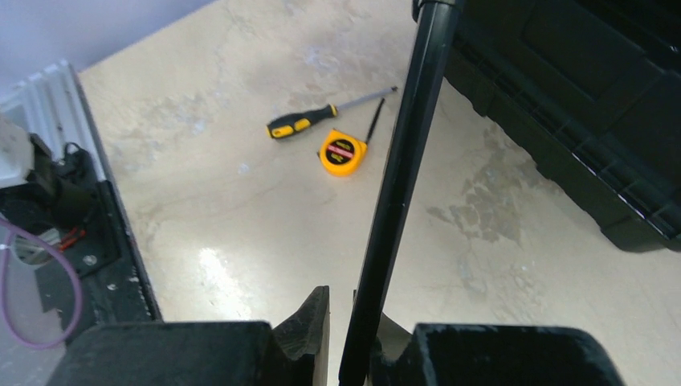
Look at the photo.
What's the distance to the table @ <241, 201> from the camera position?
Options: 109 mm | 489 mm | 231 mm | 52 mm
489 mm

What distance is there between the surface at <96, 190> and the table @ <241, 201>?
Options: 134 mm | 222 mm
222 mm

Is the gap between the camera and the surface at <98, 305> smaller than 700 mm?
Options: No | Yes
Yes

What's the z-distance of the surface at <96, 190> from the camera?
Options: 757 mm | 509 mm
509 mm

